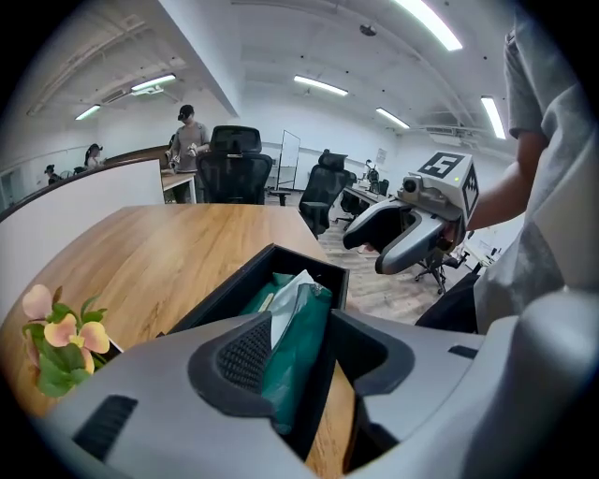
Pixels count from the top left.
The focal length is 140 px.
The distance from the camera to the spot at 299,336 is 0.11 m.
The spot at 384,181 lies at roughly 4.79 m from the camera.
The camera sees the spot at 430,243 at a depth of 0.13 m.
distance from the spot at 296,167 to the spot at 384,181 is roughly 3.45 m
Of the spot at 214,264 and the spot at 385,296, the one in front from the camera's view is the spot at 214,264.
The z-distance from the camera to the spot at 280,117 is 3.38 m.
